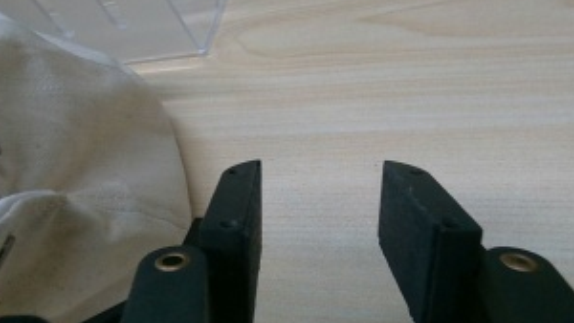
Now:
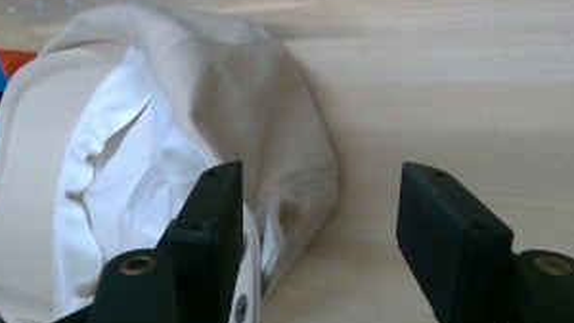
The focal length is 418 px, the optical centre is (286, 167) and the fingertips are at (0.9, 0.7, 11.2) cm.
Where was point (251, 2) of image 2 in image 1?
[135, 66]
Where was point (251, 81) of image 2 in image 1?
[79, 83]
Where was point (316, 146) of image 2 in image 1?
[162, 183]
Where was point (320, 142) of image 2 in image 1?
[171, 183]
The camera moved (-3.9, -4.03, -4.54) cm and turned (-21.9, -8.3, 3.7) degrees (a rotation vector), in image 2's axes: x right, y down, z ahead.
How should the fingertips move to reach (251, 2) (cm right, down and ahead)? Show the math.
Same point in image 1: (135, 66)
Lens distortion: small
Without the rotation = (135, 66) rotated by (21.9, 8.3, -3.7) degrees = (168, -110)
Parallax in y = -110 - 2 = -112 px
Pixels from centre = -110 - 167 = -277 px
Depth = (focal length * move down - pixels from centre * move ahead) / parallax = (418 * (-4.03) - (-277) * (-4.54)) / (-112) = (-1684.54 - 1257.58) / (-112) = -2942.12 / (-112) = 26.3 cm
Right of the camera = (x - centre x) * depth / focal length = (251 - 286) * 26.3 / 418 = -2.2 cm
Down from the camera = (y - centre y) * depth / focal length = (2 - 167) * 26.3 / 418 = -10.4 cm
Offset = (right, down, depth) - fingertips = (-2.2, -10.4, 26.3) - (0.9, 0.7, 11.2) = (-3.1, -11.1, 15.1) cm
If I closed now, would that point be between the fingertips? no
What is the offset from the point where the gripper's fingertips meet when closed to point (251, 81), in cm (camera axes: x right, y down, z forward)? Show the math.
Same point in image 1: (79, 83)
Lens distortion: small
Without the rotation = (79, 83) rotated by (21.9, 8.3, -3.7) degrees = (114, -80)
Parallax in y = -80 - 81 = -161 px
Pixels from centre = -80 - 167 = -247 px
Depth = (focal length * move down - pixels from centre * move ahead) / parallax = (418 * (-4.03) - (-247) * (-4.54)) / (-161) = (-1684.54 - 1121.38) / (-161) = -2805.92 / (-161) = 17.4 cm
Right of the camera = (x - centre x) * depth / focal length = (251 - 286) * 17.4 / 418 = -1.5 cm
Down from the camera = (y - centre y) * depth / focal length = (81 - 167) * 17.4 / 418 = -3.6 cm
Offset = (right, down, depth) - fingertips = (-1.5, -3.6, 17.4) - (0.9, 0.7, 11.2) = (-2.4, -4.3, 6.2) cm
If I closed now, would that point be between the fingertips? no
